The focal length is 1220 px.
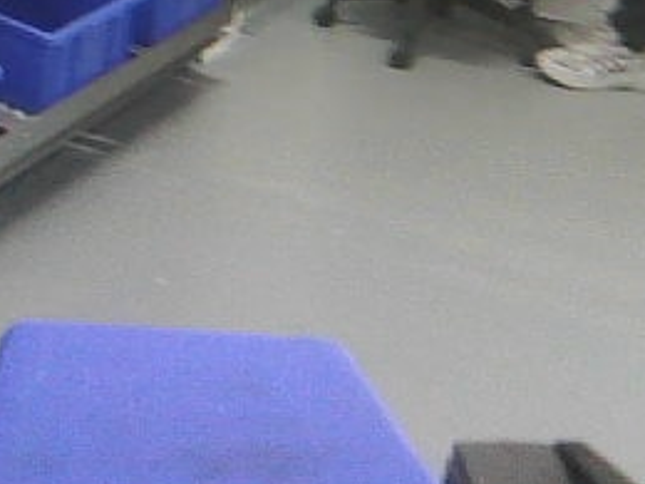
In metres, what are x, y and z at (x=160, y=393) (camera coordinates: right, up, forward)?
(-0.014, -0.013, 0.107)

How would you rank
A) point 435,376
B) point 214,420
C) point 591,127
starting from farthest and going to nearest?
point 591,127
point 435,376
point 214,420

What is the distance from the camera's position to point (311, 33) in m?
3.281

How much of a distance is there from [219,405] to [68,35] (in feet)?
6.570

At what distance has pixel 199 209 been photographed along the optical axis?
2.297 meters

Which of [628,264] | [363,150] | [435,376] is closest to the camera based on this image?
[435,376]

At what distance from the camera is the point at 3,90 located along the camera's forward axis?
6.695 ft

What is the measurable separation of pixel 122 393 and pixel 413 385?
178.0 centimetres

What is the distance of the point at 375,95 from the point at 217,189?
66.2 cm

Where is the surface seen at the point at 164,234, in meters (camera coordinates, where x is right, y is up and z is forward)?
(-0.287, 0.015, 2.196)

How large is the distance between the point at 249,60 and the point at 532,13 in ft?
2.631

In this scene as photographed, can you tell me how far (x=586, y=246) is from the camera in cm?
233.0

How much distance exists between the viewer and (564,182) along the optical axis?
101.37 inches

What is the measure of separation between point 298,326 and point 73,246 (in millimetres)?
450

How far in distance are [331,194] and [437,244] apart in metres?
0.257

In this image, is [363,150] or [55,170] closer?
[55,170]

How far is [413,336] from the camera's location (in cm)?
199.2

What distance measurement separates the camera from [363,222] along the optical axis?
232.8 centimetres

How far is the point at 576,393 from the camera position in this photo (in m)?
1.897

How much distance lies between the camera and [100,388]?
10.7cm

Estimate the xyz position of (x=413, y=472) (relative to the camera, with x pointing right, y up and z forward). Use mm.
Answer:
(7, -18, 99)

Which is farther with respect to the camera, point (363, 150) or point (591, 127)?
point (591, 127)

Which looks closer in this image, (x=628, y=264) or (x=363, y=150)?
(x=628, y=264)
